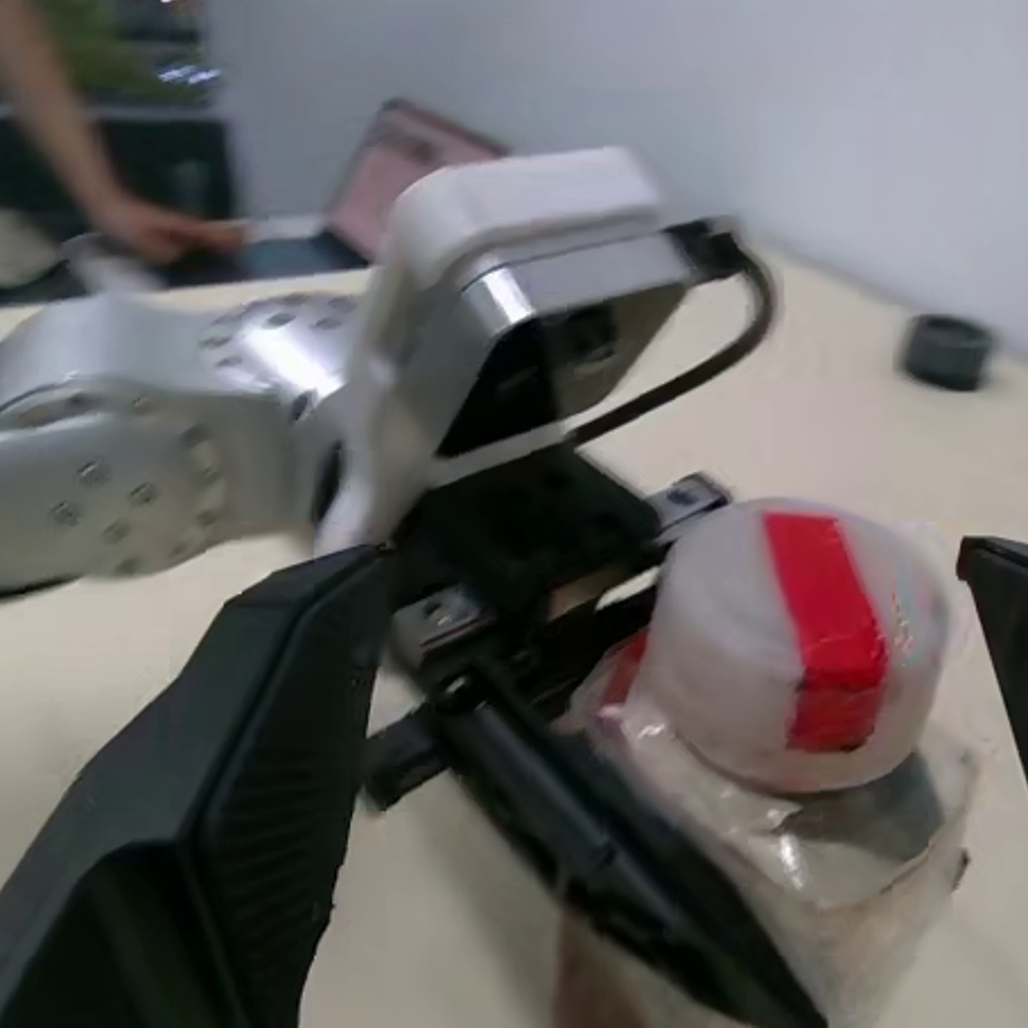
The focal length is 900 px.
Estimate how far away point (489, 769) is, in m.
0.149
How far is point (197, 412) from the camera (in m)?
0.204
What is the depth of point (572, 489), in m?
0.184
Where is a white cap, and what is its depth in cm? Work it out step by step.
Pixel: (800, 620)
Edges: (658, 608), (934, 687)
Size in the image = sqrt((934 - 658)**2 + (687 - 608)**2) = 287 px
Physical size ~ 3.8 cm
Depth = focal length * physical size / size in the image = 900 * 3.8 / 287 = 11.9 cm
